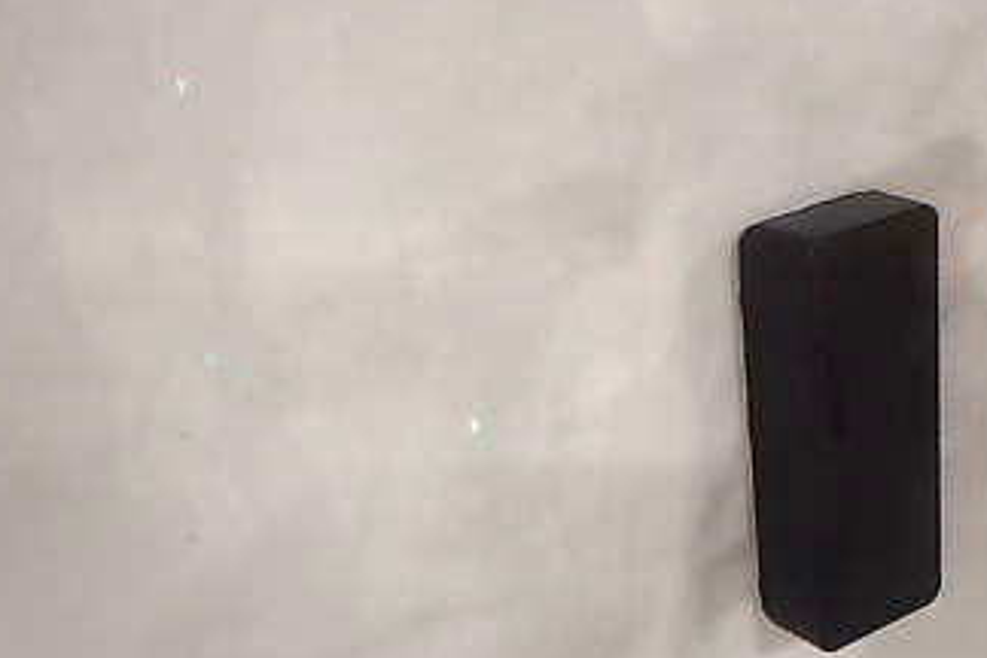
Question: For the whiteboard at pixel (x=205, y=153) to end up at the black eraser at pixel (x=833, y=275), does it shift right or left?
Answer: Right.

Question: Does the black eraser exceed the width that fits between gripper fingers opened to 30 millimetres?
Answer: Yes.

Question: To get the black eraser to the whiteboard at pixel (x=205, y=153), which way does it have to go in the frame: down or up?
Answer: Up.

